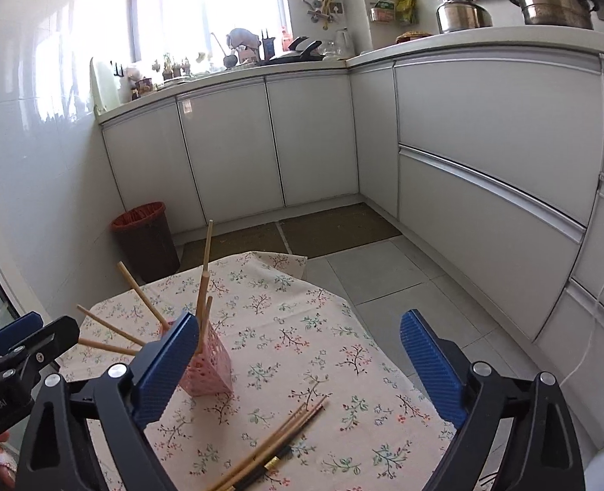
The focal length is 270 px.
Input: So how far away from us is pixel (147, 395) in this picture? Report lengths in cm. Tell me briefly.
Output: The depth is 6.3 cm.
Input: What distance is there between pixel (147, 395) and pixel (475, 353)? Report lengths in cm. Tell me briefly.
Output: They're about 75.0 cm apart.
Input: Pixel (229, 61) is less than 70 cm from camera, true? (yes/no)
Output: No.
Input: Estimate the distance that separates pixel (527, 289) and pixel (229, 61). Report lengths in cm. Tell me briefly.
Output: Close to 184.4 cm.
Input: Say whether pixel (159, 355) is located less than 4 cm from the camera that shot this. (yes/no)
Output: No.
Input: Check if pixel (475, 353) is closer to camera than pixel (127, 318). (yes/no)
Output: No.
